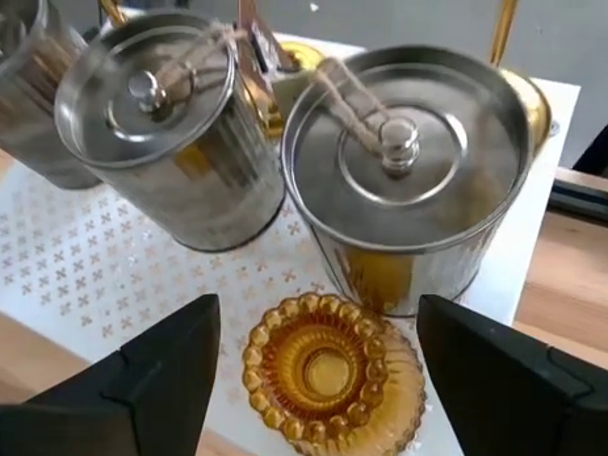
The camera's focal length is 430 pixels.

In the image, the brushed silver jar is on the right.
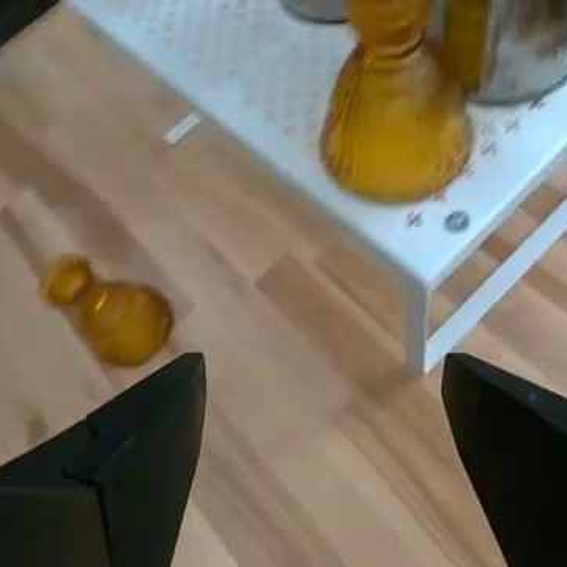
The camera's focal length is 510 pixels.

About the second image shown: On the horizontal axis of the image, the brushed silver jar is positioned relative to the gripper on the right.
